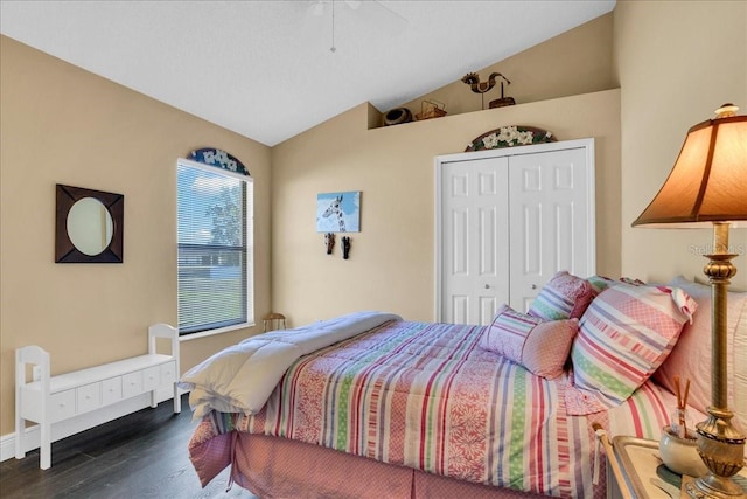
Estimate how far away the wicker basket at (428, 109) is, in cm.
397.5
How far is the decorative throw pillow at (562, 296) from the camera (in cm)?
188.0
